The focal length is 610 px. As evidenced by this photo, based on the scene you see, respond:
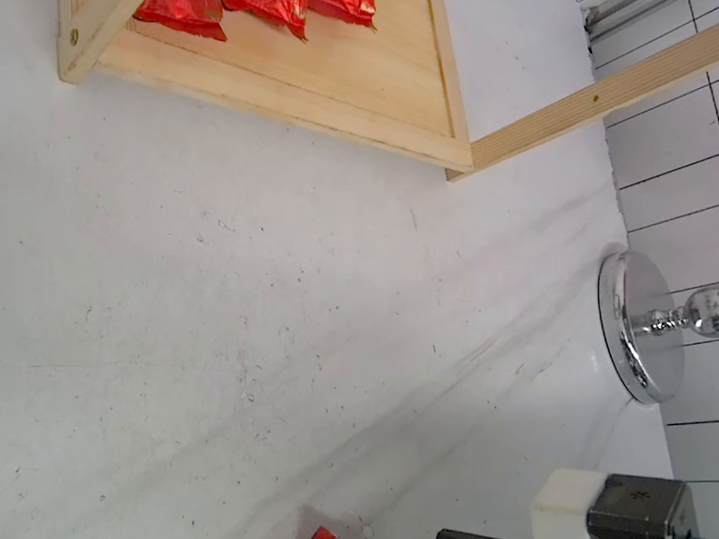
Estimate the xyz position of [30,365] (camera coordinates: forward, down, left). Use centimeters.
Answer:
(22.6, 3.6, 13.0)

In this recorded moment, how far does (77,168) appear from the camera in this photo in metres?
0.260

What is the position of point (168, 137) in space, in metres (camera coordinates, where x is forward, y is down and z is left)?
(0.303, -0.063, 0.098)

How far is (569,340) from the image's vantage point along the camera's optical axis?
23.21 inches

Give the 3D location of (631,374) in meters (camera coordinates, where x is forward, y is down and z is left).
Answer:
(0.644, 0.097, -0.259)

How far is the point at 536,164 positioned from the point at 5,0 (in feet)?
1.613

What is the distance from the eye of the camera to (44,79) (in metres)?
0.258

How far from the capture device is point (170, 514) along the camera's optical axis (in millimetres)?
257

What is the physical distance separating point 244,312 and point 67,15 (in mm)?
155

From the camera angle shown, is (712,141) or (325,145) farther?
(712,141)

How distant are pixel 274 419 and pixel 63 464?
11.2cm

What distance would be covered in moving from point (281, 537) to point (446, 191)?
0.282 meters

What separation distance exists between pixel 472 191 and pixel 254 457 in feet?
0.985

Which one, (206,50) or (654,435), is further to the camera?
(654,435)

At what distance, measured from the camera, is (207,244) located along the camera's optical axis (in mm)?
306

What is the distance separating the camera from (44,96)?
0.256 metres

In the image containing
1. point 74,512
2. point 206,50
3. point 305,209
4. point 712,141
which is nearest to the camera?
point 74,512

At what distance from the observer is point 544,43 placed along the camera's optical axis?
27.81 inches

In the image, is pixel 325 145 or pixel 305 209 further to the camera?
pixel 325 145

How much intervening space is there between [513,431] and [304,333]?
8.45 inches

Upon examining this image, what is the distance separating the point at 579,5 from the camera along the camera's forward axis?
0.825 m

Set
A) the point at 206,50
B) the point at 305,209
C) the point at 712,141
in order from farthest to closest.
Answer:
the point at 712,141 → the point at 305,209 → the point at 206,50

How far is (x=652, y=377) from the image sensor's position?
65.3 cm
